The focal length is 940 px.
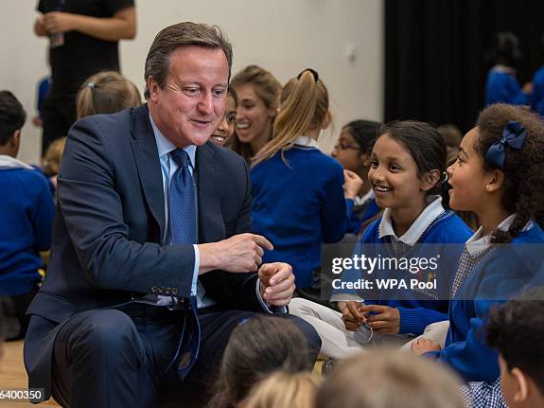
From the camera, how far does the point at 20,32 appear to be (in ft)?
19.4

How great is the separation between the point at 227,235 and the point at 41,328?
22.7 inches

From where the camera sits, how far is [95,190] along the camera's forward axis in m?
2.35

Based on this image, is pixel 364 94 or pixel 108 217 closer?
pixel 108 217

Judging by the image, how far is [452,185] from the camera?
2.72m

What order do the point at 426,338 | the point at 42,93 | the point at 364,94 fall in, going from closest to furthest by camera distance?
the point at 426,338, the point at 42,93, the point at 364,94

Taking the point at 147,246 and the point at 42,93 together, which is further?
the point at 42,93

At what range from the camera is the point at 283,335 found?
182 centimetres

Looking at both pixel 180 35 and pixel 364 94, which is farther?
pixel 364 94

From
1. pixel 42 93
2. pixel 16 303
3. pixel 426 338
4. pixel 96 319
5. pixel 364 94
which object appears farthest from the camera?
pixel 364 94

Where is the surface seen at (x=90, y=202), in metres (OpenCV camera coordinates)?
(-0.45, 0.00, 2.34)

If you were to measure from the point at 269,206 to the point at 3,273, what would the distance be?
117 cm

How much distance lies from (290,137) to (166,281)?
1630 mm

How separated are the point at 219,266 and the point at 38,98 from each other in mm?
3933

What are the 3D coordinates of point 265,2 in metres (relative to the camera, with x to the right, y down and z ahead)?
(-0.05, -1.61, 7.49)

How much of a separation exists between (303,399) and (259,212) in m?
2.31

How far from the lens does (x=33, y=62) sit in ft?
19.8

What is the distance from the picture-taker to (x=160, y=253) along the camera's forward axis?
231cm

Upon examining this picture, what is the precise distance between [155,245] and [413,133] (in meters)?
1.17

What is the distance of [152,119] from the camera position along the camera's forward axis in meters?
2.56

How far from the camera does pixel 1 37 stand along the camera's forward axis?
5.79m

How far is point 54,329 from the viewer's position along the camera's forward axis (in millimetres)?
2332

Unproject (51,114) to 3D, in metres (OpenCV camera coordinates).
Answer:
(-1.11, -0.45, 4.74)
